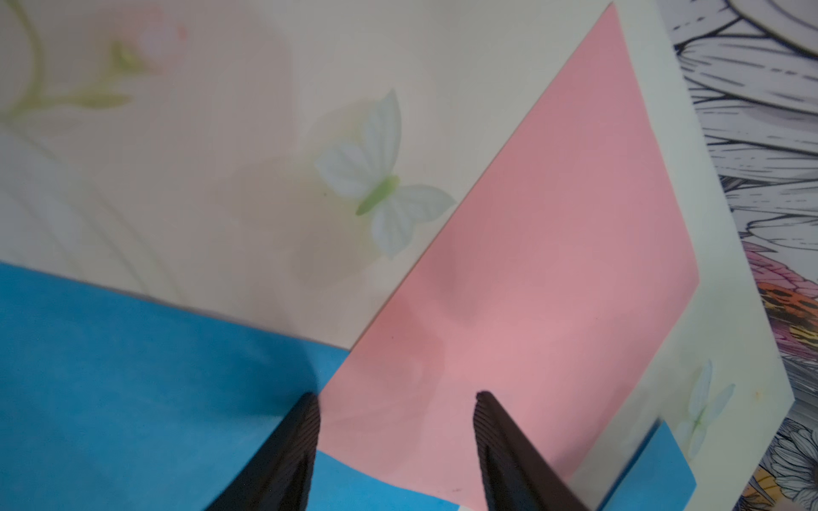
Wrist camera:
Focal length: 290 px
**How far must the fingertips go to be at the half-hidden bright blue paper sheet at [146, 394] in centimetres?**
7.2

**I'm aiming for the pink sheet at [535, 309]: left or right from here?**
right

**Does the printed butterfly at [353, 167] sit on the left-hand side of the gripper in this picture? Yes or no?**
Yes

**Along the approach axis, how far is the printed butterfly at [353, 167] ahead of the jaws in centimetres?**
2.4

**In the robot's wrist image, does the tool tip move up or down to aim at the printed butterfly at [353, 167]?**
up

